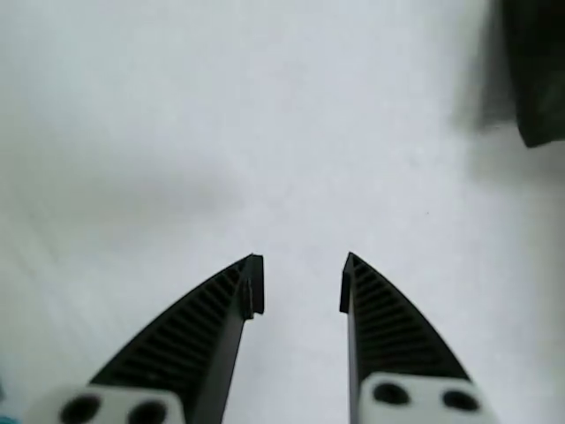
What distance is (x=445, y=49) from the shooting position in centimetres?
17.1

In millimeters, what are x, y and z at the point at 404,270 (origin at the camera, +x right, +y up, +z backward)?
(60, -29, -196)

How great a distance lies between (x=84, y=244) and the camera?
199mm

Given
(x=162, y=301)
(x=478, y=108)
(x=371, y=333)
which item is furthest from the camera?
(x=162, y=301)

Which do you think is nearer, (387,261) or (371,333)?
(371,333)

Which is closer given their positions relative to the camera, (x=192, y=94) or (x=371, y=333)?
(x=371, y=333)

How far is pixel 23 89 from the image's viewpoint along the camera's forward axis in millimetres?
182

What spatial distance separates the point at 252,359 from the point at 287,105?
0.431ft

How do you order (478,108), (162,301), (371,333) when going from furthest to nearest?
(162,301) > (478,108) > (371,333)

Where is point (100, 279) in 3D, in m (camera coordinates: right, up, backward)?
(-0.093, -0.034, -0.204)

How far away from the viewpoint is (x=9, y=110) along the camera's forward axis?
184mm

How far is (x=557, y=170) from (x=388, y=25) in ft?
0.331

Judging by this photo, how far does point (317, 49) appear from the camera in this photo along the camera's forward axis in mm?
173

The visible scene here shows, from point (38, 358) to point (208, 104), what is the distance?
0.544 feet

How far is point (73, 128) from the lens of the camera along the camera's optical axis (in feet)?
0.608

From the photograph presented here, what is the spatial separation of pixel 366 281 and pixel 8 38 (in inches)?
7.32

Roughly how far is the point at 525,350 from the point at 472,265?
0.057 metres

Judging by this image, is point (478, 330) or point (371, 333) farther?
point (478, 330)

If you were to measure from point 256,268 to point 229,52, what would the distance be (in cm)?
10.0

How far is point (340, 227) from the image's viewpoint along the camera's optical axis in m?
0.192

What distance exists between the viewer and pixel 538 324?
202mm

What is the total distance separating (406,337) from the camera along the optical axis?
0.302 ft

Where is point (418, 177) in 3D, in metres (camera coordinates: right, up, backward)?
(0.062, 0.016, -0.184)
